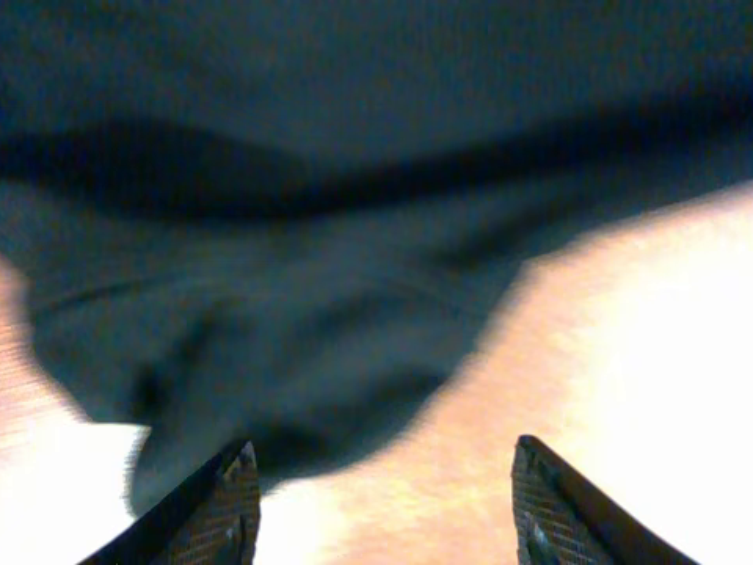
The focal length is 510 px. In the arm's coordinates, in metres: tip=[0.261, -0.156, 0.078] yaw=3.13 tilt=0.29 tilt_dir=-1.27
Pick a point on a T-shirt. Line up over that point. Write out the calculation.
T-shirt: pixel (267, 179)
Where the gripper would land: (409, 337)
Gap right in the picture ≈ -0.050 m
Gap up in the picture ≈ 0.054 m
Picture right, in the arm's axes = (cos(yaw), sin(yaw)) = (cos(3.13), sin(3.13)) = (-1.000, 0.012)
Picture up, in the arm's axes = (-sin(yaw), cos(yaw)) = (-0.012, -1.000)
Move = gap right · picture right + gap up · picture up = -0.050 · (-1.000, 0.012) + 0.054 · (-0.012, -1.000) = (0.049, -0.055) m
Goal = tip + move = (0.261, -0.156) + (0.049, -0.055) = (0.310, -0.211) m
Length of the move = √(0.049² + (-0.055)²) = 0.074 m
Lined up already (within 0.02 m)? 0.074 ≥ 0.02, so no
